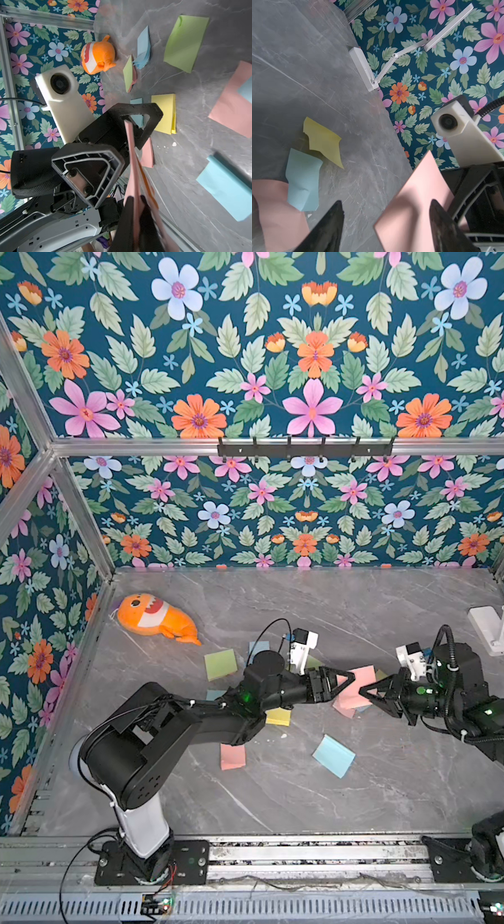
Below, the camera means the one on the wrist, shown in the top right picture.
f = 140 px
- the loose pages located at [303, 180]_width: 4 centimeters
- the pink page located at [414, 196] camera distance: 10 centimeters
